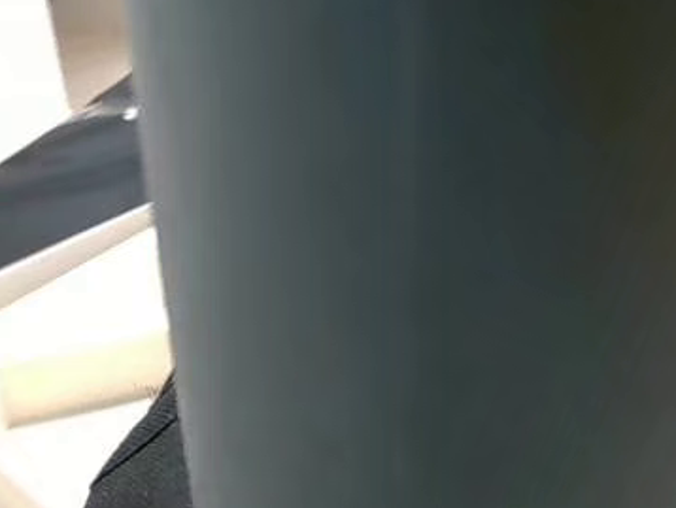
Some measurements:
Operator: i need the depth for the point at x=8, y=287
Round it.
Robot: Somewhere near 38 cm.
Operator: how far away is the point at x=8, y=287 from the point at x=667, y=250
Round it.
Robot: Roughly 38 cm in a straight line.
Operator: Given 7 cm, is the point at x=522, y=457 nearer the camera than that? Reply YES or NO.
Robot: YES.
